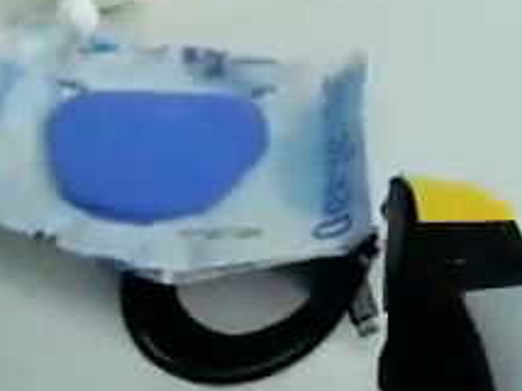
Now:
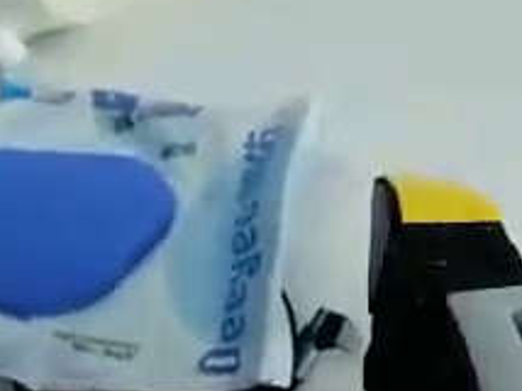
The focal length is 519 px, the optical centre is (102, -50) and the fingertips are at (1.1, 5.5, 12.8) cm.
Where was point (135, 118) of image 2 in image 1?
[225, 66]
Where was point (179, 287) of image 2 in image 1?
[284, 188]
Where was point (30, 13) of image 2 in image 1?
out of view
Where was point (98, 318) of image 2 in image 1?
[220, 216]
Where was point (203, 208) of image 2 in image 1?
[293, 133]
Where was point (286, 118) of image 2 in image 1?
[355, 66]
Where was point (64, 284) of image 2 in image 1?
[183, 192]
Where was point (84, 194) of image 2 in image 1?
[188, 123]
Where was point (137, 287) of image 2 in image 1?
[248, 190]
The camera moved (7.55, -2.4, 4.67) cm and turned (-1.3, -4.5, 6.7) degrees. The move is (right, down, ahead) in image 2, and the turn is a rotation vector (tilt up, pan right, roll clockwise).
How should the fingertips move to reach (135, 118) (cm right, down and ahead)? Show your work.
Same point in image 1: (225, 66)
Lens distortion: small
With the camera's turn undone = (225, 66) rotated by (1.3, 4.5, -6.7) degrees = (281, 38)
Parallax in x = 281 - 135 = 146 px
Pixels from centre = 281 - 102 = 179 px
Depth = (focal length · move right - pixels from centre · move ahead) / parallax = (519 · 7.55 - 179 · 4.67) / 146 = (3918.45 - 835.93) / 146 = 3082.52 / 146 = 21.1 cm
Right of the camera ≈ 1.4 cm
Down from the camera ≈ 7.1 cm
Offset = (right, down, depth) - fingertips = (1.4, 7.1, 21.1) - (1.1, 5.5, 12.8) = (0.3, 1.6, 8.3) cm
Would closing now pinch that exact spot? no
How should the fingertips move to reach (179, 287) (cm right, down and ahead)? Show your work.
Same point in image 1: (284, 188)
Lens distortion: too large to triangulate
Estimated depth ≈ 13.7 cm
Right of the camera ≈ 2.4 cm
Down from the camera ≈ 10.6 cm
Offset = (right, down, depth) - fingertips = (2.4, 10.6, 13.7) - (1.1, 5.5, 12.8) = (1.3, 5.1, 0.9) cm
Would closing now pinch that exact spot? no
